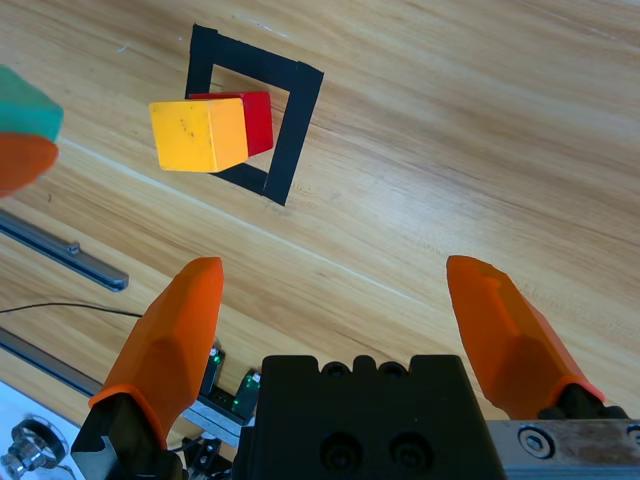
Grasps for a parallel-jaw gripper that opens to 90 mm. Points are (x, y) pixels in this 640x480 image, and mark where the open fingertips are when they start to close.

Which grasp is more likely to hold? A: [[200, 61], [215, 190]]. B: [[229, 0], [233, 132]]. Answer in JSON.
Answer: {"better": "A", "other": "finger_hits_object"}

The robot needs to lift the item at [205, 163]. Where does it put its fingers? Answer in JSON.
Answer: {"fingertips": [[203, 64], [224, 189]]}

